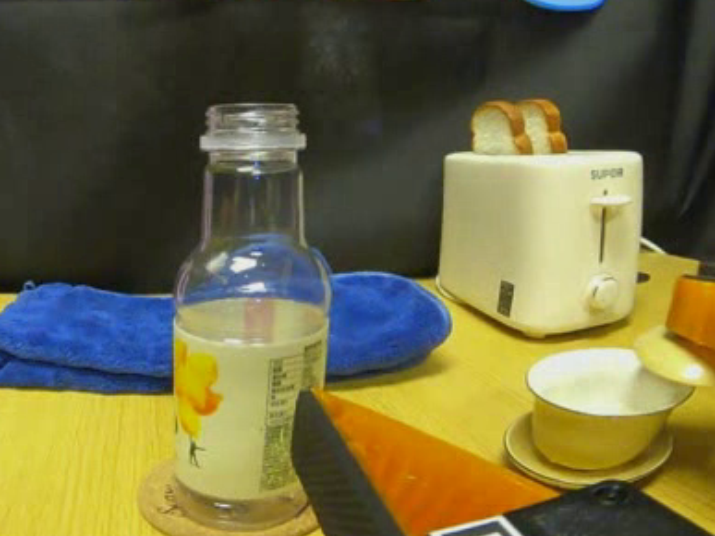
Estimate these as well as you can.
(1) Work out which of the spot at <32, 379> and the spot at <503, 222> is closer to the camera.
Solution: The spot at <32, 379>, I think.
(2) Can you tell how far the spot at <571, 30> is from the camera? Give it in centimeters.
Solution: It's about 69.8 cm away.
(3) Looking at this photo, is the spot at <466, 89> or the spot at <115, 457> farther from where the picture was taken?
Solution: Looks like the spot at <466, 89>.
(4) Compared with the spot at <544, 418>, is the spot at <499, 259> farther from the camera? Yes or no?
Solution: yes
(5) Give the 3D distance separating the spot at <571, 30> and the spot at <115, 457>. Give it in centimeters.
Solution: They're about 73.9 cm apart.
